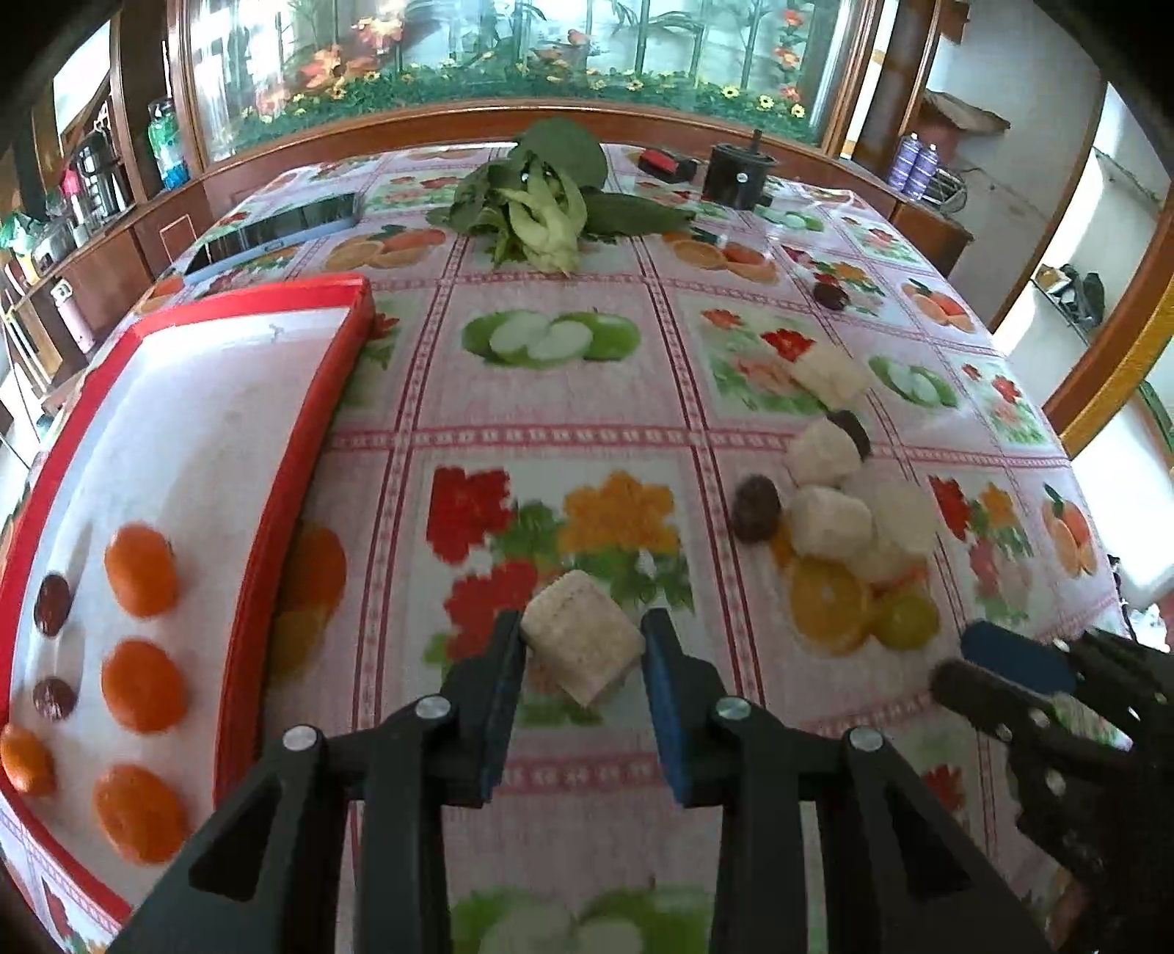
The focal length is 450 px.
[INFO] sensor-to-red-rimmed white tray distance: 0.129 m
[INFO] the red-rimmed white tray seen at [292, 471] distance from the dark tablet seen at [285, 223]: 0.308 m
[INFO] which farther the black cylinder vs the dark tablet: The black cylinder
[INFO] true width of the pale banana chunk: 0.029 m
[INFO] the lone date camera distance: 0.252 m
